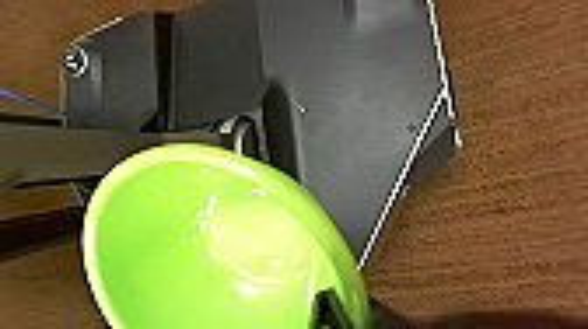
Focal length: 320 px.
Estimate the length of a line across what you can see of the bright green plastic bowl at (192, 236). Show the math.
Physical size ≈ 10.9 cm
Edge pixels: (85, 236), (337, 236)
Size in the image = 337 - 85 = 252 px
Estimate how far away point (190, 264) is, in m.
0.162
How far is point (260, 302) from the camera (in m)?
0.161
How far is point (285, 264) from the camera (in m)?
0.162
